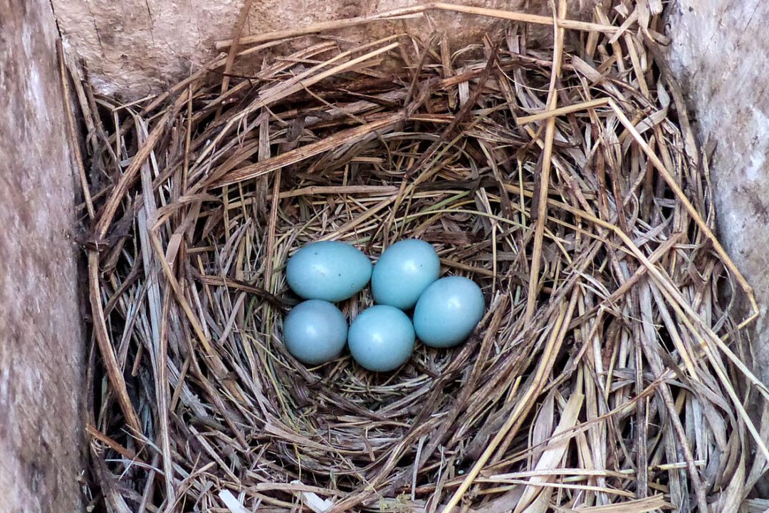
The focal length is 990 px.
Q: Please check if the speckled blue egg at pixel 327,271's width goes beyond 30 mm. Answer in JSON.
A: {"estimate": false}
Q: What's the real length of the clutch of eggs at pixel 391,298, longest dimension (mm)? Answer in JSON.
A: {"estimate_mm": 46}
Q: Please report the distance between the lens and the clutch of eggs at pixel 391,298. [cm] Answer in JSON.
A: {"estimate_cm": 24.7}
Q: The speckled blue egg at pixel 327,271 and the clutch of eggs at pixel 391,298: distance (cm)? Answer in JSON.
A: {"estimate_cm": 1.8}
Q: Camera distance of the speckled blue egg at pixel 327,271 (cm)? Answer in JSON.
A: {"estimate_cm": 24.1}
